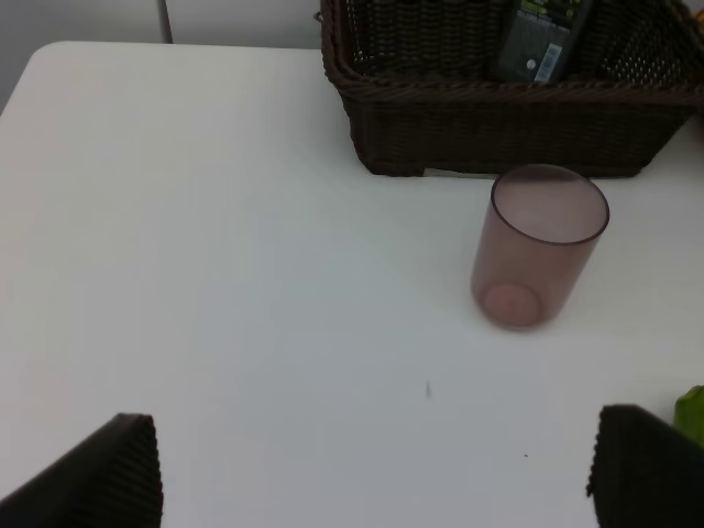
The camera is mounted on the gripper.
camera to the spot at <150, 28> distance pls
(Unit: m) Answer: 0.670 meters
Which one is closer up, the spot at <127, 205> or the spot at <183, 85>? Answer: the spot at <127, 205>
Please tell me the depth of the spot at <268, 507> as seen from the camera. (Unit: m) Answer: 0.362 meters
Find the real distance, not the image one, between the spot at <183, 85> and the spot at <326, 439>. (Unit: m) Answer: 0.366 meters
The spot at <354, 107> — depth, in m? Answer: 0.473 meters
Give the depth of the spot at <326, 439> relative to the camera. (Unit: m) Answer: 0.389 meters
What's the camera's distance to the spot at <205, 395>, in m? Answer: 0.403 meters
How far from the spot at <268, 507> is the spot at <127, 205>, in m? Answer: 0.258 meters
